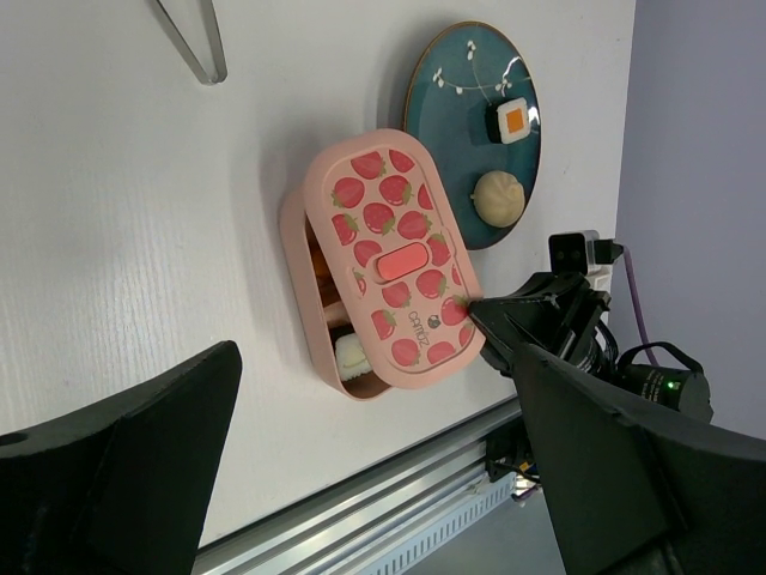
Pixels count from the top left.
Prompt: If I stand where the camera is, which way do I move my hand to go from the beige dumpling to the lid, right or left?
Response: left

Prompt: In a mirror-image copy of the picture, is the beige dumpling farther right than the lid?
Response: no

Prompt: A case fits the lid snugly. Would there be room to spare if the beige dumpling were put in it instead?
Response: yes

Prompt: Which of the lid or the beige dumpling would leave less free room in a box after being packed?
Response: the lid

